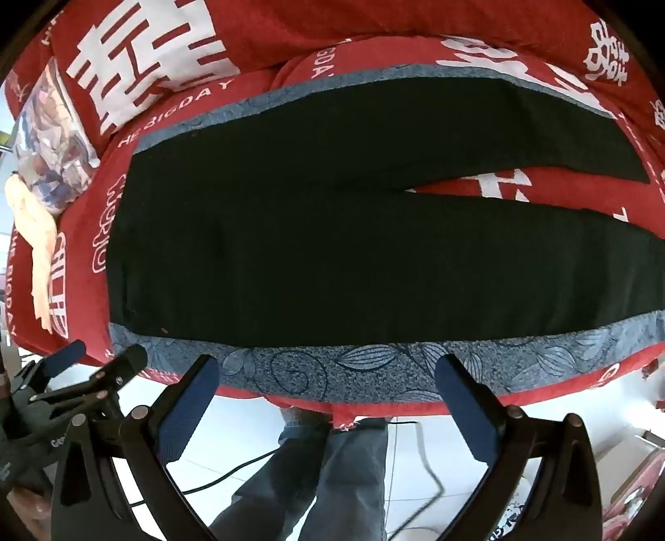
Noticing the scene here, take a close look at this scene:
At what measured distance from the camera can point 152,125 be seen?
328mm

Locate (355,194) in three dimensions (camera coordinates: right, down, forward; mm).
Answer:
(23, -71, 197)

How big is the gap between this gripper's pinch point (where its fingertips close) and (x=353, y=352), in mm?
70

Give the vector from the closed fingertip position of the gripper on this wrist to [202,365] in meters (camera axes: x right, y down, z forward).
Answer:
(-0.054, -0.002, -0.033)

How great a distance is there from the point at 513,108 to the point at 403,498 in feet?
3.165

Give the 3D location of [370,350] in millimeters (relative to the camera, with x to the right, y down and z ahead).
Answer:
(33, 51, 191)

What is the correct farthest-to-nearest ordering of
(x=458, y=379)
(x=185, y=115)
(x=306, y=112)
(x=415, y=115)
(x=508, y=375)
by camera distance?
(x=185, y=115)
(x=306, y=112)
(x=415, y=115)
(x=508, y=375)
(x=458, y=379)

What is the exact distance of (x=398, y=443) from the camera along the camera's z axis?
61.2 centimetres

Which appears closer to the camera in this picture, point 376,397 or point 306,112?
point 376,397

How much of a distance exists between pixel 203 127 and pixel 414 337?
355 mm

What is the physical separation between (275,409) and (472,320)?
690 millimetres

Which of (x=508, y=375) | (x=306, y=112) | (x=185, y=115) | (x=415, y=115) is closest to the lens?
(x=508, y=375)

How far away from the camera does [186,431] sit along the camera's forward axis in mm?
75

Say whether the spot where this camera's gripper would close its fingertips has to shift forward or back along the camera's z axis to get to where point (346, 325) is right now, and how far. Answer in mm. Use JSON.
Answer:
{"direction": "forward", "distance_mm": 66}

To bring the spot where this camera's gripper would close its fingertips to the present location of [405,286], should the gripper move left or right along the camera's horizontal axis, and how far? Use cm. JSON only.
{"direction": "right", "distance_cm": 5.7}

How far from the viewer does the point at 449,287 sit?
176mm

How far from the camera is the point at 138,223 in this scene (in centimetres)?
25.4

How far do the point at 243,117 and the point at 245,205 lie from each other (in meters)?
0.149

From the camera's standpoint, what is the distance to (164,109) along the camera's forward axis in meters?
0.333

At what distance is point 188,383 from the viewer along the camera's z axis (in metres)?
0.083

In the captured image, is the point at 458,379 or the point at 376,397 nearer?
the point at 458,379

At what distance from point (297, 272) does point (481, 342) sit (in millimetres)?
156

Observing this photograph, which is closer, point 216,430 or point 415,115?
point 415,115

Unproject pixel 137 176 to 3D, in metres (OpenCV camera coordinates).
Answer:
(-0.275, -0.154, 0.273)

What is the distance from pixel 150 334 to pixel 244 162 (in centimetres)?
22.0

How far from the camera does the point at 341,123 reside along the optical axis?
218 millimetres

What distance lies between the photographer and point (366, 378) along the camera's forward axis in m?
0.196
